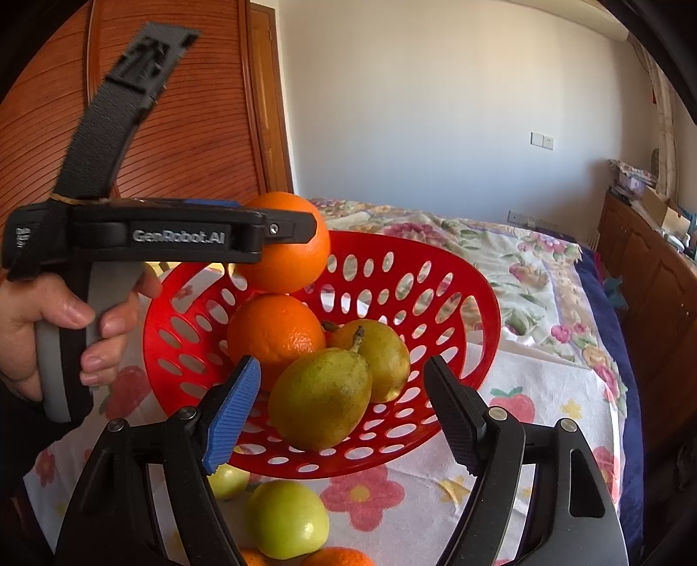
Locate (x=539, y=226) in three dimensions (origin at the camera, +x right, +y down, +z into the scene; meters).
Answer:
(1.453, -0.455, 1.542)

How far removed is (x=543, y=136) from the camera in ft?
3.84

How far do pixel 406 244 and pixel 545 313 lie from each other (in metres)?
0.67

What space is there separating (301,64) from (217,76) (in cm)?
124.1

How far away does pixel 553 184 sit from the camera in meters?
1.31

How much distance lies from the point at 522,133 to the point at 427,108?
2.207ft

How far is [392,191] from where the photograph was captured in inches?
77.01

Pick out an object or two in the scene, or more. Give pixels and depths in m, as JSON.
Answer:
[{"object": "red perforated basket", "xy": [479, 278], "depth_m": 0.167}]

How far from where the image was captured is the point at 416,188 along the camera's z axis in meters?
1.86

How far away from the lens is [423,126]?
1545mm

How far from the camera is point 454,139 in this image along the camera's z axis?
1.50 metres

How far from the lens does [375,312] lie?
0.26m

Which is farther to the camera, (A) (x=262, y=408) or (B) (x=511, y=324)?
(B) (x=511, y=324)

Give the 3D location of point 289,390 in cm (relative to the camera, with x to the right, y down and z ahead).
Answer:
(-2.9, 5.6, 13.9)

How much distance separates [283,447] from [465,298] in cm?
15.9

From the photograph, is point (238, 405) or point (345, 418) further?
point (345, 418)

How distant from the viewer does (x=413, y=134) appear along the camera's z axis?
1.61 meters
